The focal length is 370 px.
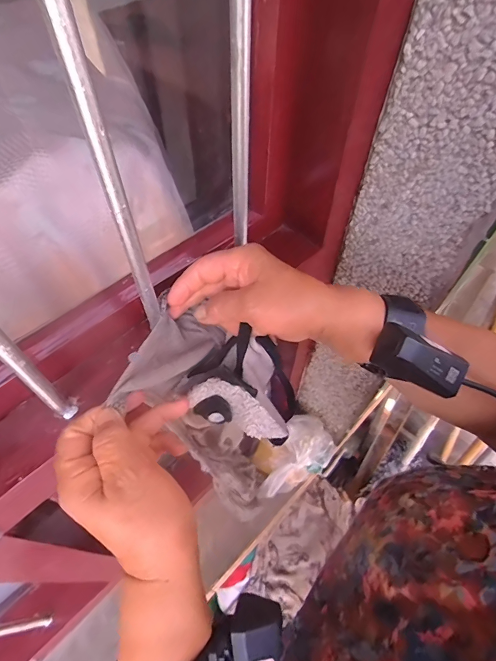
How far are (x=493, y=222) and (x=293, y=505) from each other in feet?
3.078

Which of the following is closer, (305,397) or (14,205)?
(14,205)

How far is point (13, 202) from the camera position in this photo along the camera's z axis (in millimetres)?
345

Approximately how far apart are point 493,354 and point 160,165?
443 millimetres

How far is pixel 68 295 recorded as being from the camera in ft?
1.419

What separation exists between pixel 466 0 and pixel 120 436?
1.181 ft

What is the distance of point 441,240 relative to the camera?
361 mm

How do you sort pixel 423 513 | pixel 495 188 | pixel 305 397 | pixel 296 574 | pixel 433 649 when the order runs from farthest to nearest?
pixel 296 574, pixel 305 397, pixel 495 188, pixel 423 513, pixel 433 649

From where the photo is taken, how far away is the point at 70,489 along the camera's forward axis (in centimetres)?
22.1

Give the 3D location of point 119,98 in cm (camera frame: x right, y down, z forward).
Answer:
(-18.0, -32.6, 52.5)

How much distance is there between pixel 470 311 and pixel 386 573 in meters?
0.833

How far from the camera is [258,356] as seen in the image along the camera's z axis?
1.092 feet

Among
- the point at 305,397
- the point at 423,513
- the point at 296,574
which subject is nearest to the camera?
the point at 423,513

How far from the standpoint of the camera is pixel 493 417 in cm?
30.2

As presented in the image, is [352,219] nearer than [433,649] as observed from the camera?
No

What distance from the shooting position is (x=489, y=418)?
11.96 inches

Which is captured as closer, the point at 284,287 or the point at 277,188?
the point at 284,287

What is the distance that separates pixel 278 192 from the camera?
0.383 m

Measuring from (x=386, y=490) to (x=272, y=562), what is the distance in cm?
88.2

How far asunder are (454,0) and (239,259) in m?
0.222

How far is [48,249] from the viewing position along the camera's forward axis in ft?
1.288

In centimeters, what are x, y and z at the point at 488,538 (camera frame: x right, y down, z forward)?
(14.5, 12.5, 22.5)

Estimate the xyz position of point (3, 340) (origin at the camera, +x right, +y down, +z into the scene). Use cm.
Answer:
(-14.3, 0.6, 21.8)
